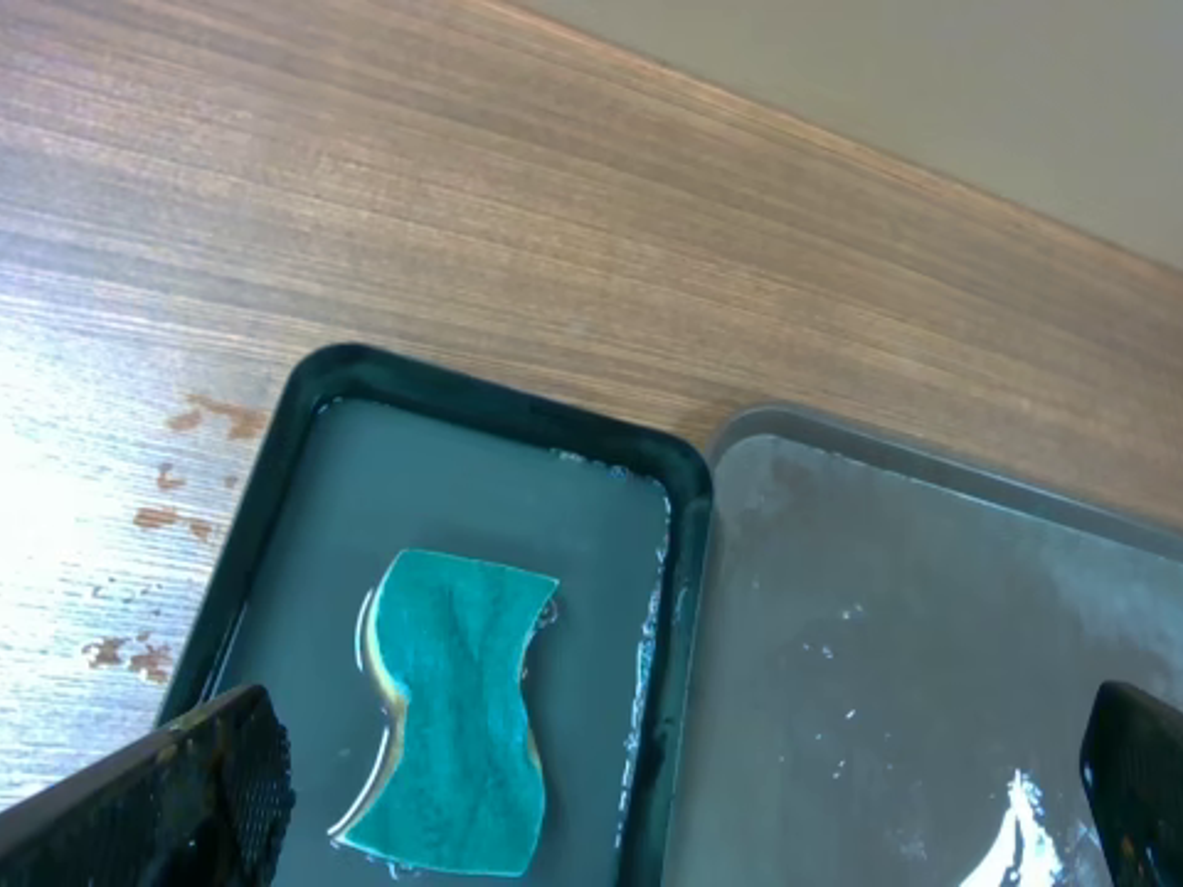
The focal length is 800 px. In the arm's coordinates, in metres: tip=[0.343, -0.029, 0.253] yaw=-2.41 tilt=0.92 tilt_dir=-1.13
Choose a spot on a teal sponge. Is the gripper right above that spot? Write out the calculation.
Teal sponge: pixel (462, 715)
Going straight down, the gripper lands at: (464, 769)
Error right in the picture ≈ -0.002 m
Error up in the picture ≈ 0.018 m
Picture right, in the arm's axes = (cos(yaw), sin(yaw)) = (cos(-2.41), sin(-2.41)) = (-0.744, -0.668)
Picture up, in the arm's axes = (-sin(yaw), cos(yaw)) = (0.668, -0.744)
Move = error right · picture right + error up · picture up = -0.002 · (-0.744, -0.668) + 0.018 · (0.668, -0.744) = (0.014, -0.012) m
New position = tip + move = (0.343, -0.029) + (0.014, -0.012) = (0.357, -0.041) m
Length of the move = √(0.014² + (-0.012)²) = 0.018 m
Lined up (within 0.02 m)? 0.018 < 0.02, so yes
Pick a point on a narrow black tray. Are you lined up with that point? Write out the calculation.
Narrow black tray: pixel (316, 407)
Going straight down, the gripper lands at: (464, 769)
Error right in the picture ≈ -0.077 m
Error up in the picture ≈ 0.146 m
Picture right, in the arm's axes = (cos(yaw), sin(yaw)) = (cos(-2.41), sin(-2.41)) = (-0.744, -0.668)
Picture up, in the arm's axes = (-sin(yaw), cos(yaw)) = (0.668, -0.744)
Move = error right · picture right + error up · picture up = -0.077 · (-0.744, -0.668) + 0.146 · (0.668, -0.744) = (0.155, -0.057) m
New position = tip + move = (0.343, -0.029) + (0.155, -0.057) = (0.498, -0.086) m
Length of the move = √(0.155² + (-0.057)²) = 0.165 m
Lined up (within 0.02 m)? 0.165 ≥ 0.02, so no
